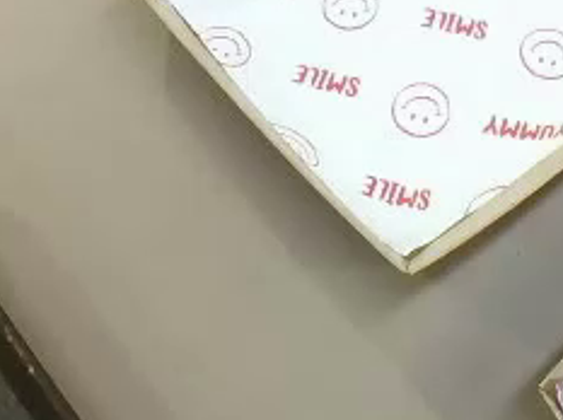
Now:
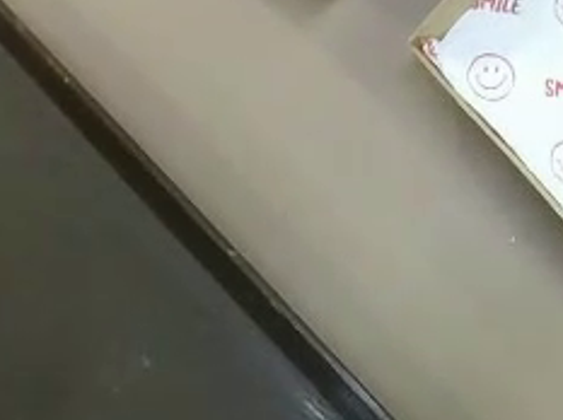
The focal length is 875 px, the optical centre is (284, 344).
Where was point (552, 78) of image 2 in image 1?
out of view
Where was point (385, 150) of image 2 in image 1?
out of view
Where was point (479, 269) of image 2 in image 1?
out of view
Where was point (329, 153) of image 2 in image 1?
out of view
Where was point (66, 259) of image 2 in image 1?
out of view
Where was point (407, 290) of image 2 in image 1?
out of view
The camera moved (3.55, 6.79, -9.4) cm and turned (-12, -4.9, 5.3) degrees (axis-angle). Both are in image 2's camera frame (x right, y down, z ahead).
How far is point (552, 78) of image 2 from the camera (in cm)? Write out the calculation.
Same point in image 1: out of view, so can't triangulate
Depth by eye ≈ 31.2 cm
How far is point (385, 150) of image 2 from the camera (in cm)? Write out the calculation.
Same point in image 1: out of view, so can't triangulate
Depth by eye ≈ 33.0 cm
